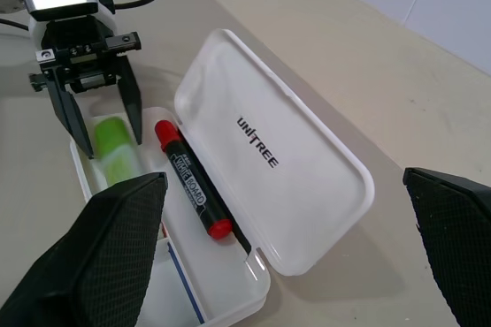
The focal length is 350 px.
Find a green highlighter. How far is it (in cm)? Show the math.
Position in the image: (118, 159)
Edge pixels: (98, 156), (133, 143)
Size in pixels = sqrt((133 - 98)^2 + (156 - 143)^2) = 37 px
Physical size: about 2.8 cm
Distance from the camera = focal length * physical size / size in pixels = 350 * 2.8 / 37 = 26.5 cm
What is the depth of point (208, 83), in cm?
26.7
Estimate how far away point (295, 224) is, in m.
0.208
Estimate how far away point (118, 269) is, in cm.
6.9
